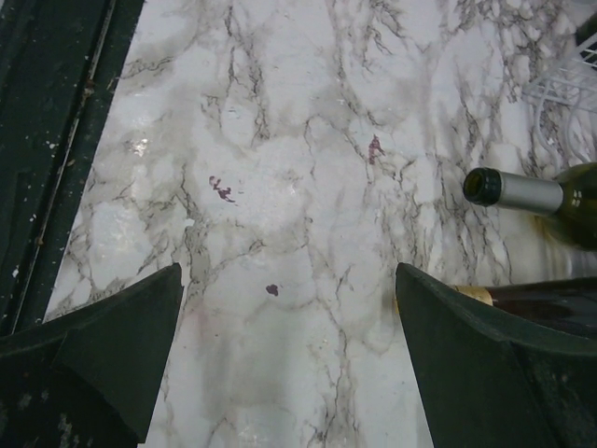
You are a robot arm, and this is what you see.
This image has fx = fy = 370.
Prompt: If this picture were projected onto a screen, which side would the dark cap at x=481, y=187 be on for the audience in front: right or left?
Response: right

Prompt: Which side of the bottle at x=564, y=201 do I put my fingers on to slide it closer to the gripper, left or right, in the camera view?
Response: right

